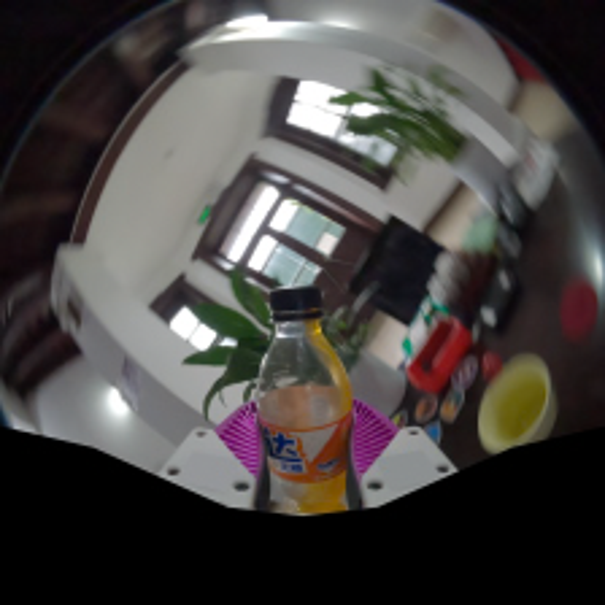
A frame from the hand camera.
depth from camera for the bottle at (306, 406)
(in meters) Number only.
0.098
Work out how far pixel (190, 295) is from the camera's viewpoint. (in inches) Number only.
143.5
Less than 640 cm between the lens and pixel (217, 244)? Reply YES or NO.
YES
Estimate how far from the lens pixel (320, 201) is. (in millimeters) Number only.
3338
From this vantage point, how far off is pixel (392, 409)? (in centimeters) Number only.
52.3
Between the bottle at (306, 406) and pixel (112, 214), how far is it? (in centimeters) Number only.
291.5
